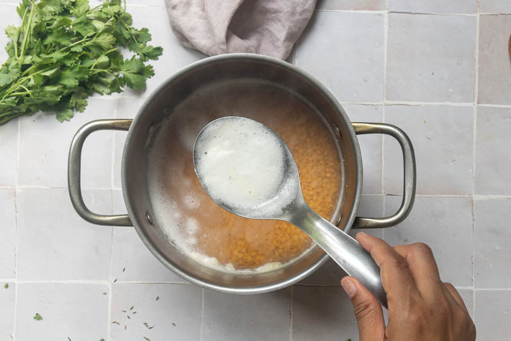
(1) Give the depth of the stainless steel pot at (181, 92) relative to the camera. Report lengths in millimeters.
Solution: I'd estimate 580 mm.
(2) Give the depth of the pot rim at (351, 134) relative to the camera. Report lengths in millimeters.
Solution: I'd estimate 511 mm.
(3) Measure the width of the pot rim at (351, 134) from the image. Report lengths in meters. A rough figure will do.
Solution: 0.22 m, roughly.
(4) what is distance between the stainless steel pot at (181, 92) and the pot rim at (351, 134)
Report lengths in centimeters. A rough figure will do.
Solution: Straight line: 18 cm.
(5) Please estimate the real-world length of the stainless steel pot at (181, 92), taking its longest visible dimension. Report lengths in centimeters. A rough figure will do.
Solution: 33 cm or so.
